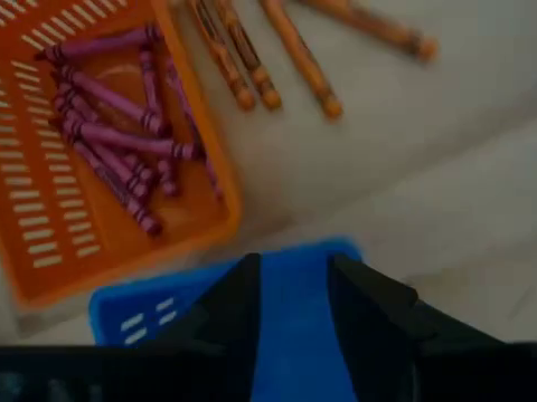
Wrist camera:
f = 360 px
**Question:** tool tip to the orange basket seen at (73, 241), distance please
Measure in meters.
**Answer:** Estimated at 0.142 m.

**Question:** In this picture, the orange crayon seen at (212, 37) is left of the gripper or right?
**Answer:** Left.

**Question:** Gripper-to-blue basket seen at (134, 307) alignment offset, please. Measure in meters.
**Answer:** Approximately 0.068 m left and 0.042 m down.

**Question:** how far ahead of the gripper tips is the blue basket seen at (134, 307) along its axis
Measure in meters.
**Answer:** Around 0.037 m to go.

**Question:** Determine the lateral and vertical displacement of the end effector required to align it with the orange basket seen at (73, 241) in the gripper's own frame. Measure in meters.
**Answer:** The gripper should go 0.114 m left and 0.030 m down.

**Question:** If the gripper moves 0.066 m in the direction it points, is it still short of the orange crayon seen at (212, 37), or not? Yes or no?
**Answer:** Yes

